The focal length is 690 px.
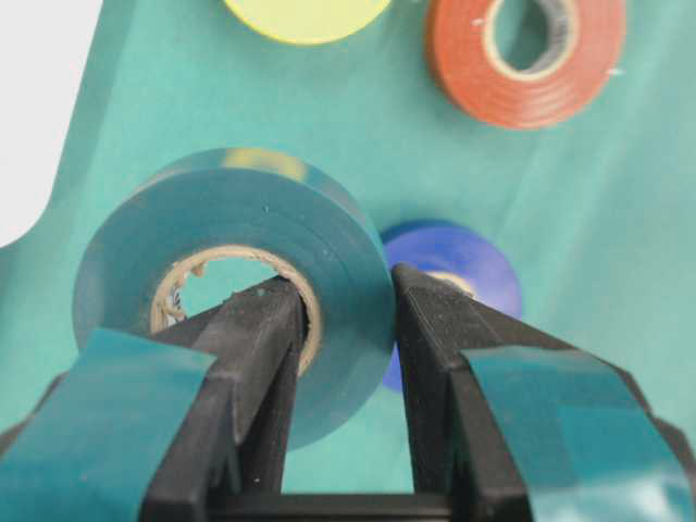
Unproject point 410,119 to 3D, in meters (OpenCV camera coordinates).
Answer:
(0.031, -0.057, 0.288)

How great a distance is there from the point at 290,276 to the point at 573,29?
185 mm

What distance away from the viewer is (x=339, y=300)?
149 mm

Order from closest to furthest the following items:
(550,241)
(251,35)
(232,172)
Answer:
(232,172) → (251,35) → (550,241)

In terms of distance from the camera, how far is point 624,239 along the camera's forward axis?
1.039 feet

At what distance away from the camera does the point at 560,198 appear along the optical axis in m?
0.307

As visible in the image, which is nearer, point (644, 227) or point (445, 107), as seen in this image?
point (445, 107)

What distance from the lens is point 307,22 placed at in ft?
0.843

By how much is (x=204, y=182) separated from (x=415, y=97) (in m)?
0.169

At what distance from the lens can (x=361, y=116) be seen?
0.936ft

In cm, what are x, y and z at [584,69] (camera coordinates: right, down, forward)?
(9.8, -7.4, 27.3)

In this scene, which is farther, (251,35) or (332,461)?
(332,461)

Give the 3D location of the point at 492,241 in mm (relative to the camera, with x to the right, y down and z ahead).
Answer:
(69, -6, 307)

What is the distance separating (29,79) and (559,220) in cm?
22.9

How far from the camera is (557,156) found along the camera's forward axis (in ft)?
0.988

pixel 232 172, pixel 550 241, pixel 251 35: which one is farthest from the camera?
pixel 550 241

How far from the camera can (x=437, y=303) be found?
12.2 cm

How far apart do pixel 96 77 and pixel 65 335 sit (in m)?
0.108

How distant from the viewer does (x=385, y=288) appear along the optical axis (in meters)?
0.148

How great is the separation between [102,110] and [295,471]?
182 mm

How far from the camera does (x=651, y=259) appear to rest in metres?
0.322

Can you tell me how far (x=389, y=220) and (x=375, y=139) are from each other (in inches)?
1.39

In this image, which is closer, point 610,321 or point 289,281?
point 289,281
